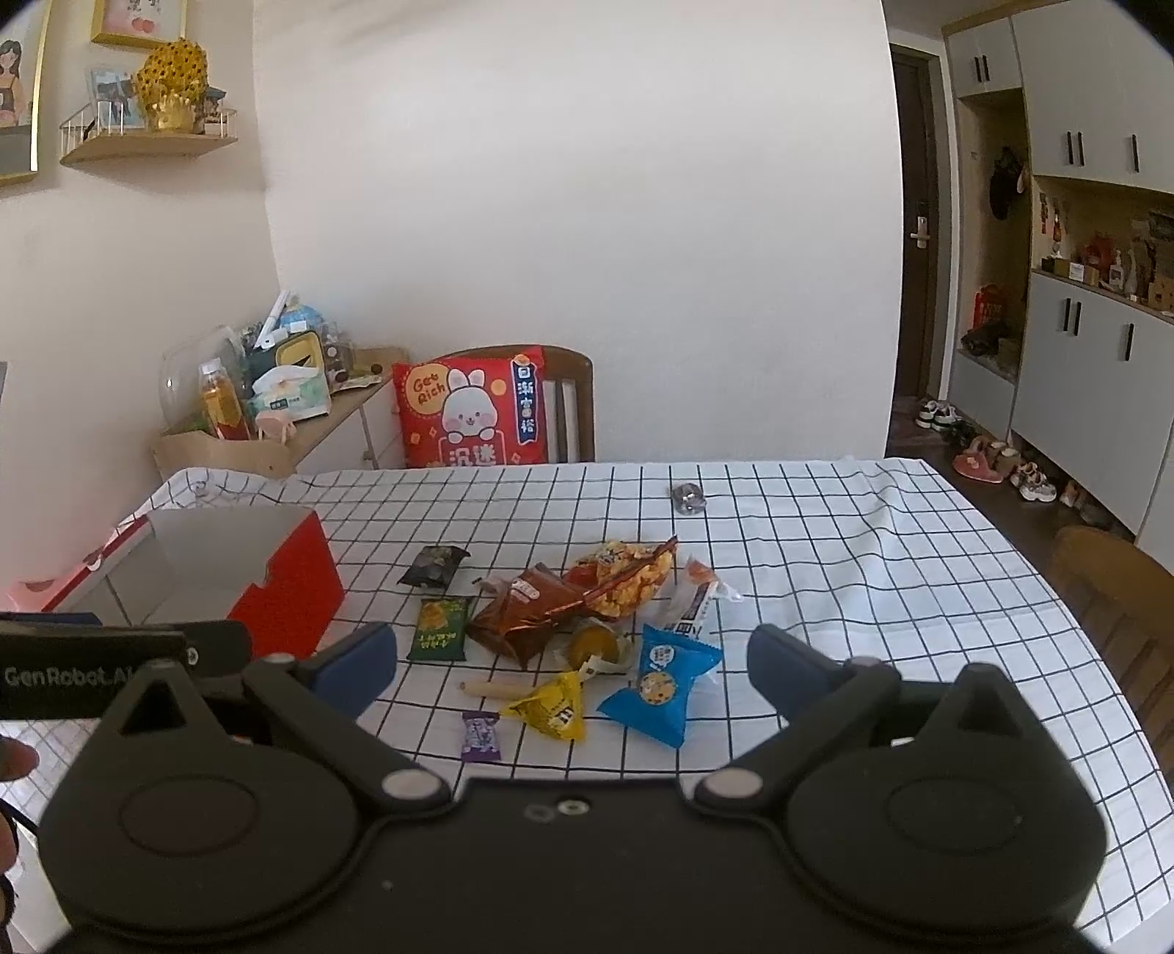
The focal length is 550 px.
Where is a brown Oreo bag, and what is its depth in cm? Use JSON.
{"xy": [523, 614], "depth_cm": 43.4}
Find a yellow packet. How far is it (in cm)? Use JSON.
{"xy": [552, 710], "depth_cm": 36.9}
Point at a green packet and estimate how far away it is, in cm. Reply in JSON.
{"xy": [438, 641], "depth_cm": 45.6}
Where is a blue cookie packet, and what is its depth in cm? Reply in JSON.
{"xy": [650, 707], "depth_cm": 35.9}
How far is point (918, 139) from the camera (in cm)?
206.0
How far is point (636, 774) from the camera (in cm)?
34.1
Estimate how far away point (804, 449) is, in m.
1.379
